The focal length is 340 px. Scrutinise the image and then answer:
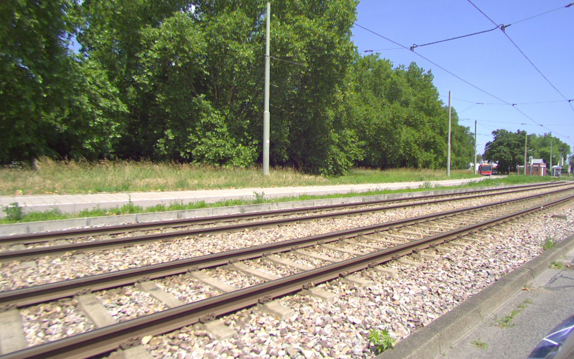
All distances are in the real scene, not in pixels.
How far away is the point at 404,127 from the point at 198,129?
3831 cm

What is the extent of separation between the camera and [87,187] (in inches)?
478

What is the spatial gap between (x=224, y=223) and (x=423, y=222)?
16.6 ft

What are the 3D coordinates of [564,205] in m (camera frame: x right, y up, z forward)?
(11.04, -1.00, 13.66)

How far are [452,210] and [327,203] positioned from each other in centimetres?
405

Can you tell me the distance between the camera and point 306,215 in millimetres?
9631

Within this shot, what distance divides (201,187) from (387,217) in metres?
8.12

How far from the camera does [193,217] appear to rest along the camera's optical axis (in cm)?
863

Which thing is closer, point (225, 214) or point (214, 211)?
point (225, 214)

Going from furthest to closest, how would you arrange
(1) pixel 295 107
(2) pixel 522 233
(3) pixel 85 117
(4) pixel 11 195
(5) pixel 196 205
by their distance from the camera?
(1) pixel 295 107, (3) pixel 85 117, (4) pixel 11 195, (5) pixel 196 205, (2) pixel 522 233

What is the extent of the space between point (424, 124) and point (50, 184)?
5805 cm

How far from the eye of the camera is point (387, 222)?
310 inches

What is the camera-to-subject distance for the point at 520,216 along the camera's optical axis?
996 centimetres

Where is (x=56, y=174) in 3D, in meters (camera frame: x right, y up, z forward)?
(-8.41, 0.18, 12.23)

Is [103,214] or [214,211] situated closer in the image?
[103,214]

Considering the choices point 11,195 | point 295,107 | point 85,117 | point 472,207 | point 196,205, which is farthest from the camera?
point 295,107

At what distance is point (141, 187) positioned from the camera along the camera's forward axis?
500 inches

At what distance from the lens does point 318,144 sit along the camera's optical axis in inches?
1105

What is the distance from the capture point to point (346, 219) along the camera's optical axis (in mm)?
8540

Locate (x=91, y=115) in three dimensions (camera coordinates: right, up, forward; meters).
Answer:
(-10.99, 3.48, 18.76)

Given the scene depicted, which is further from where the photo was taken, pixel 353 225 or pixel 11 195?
pixel 11 195

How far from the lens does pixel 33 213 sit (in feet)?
22.2

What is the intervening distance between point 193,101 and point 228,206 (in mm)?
15435
